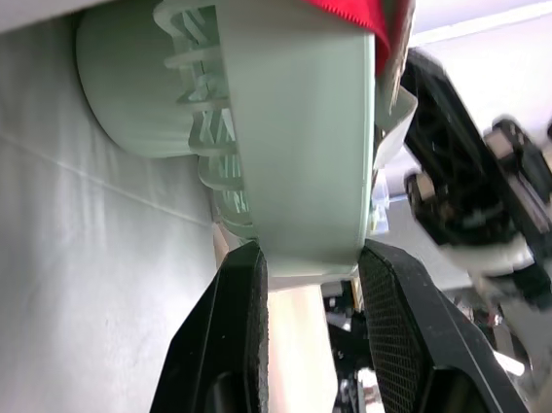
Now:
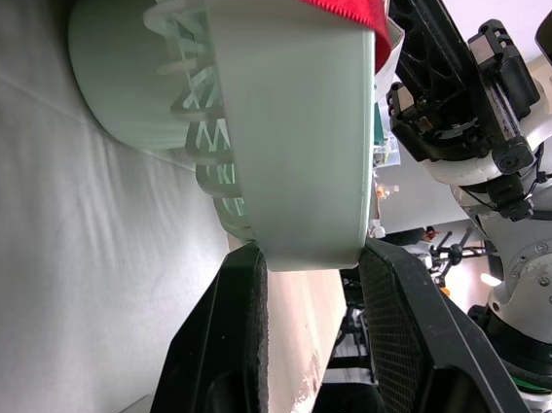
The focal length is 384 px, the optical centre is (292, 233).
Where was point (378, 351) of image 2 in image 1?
on the gripper
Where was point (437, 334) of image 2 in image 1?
on the gripper
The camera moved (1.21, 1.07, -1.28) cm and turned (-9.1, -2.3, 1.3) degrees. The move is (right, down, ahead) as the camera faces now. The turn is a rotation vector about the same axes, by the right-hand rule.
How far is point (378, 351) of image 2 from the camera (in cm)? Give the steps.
Same point in image 1: it moves with the camera, so can't triangulate
Depth ≈ 7.8 cm
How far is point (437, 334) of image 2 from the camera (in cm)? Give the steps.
Same point in image 1: it moves with the camera, so can't triangulate
Depth ≈ 6.1 cm
